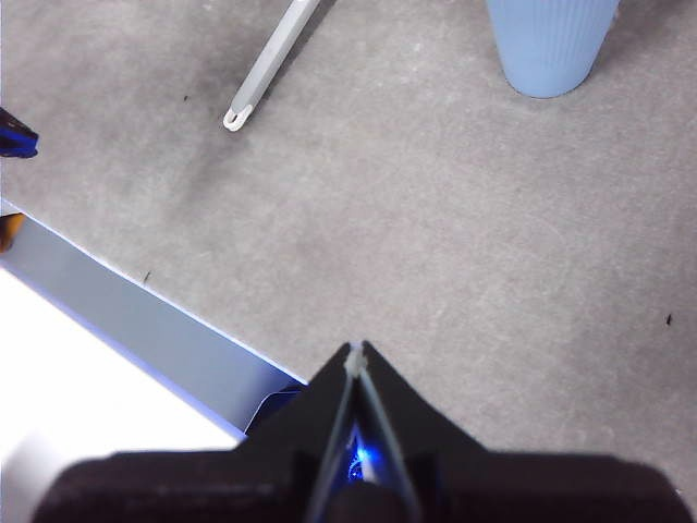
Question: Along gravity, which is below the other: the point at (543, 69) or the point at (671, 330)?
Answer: point at (671, 330)

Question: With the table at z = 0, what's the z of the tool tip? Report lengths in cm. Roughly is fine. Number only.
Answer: 17

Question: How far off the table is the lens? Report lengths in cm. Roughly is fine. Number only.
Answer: 30

